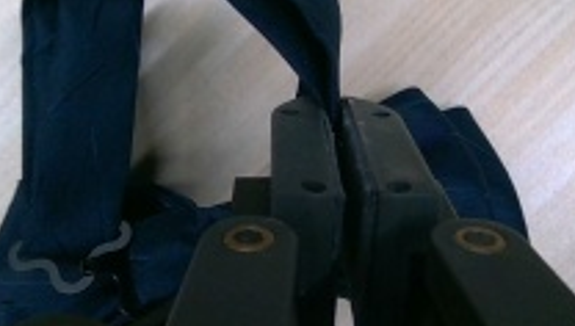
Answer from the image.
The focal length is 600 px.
Is it the surface at x=203, y=133 or the surface at x=81, y=158 that's farther from the camera?
the surface at x=203, y=133
Which of the surface at x=485, y=263 and the surface at x=197, y=73 is the camera farther from?
the surface at x=197, y=73
Say whether the surface at x=147, y=4 is located less than 7.7 cm from the camera that shot this. (yes/no)
no
What's the distance to the surface at x=570, y=272 from the camera position?
about 14.7 cm
Report the depth value at the surface at x=548, y=150.
about 14.8 cm
Kindly provide the distance between the surface at x=485, y=263 and the surface at x=570, y=272.
about 9.0 cm
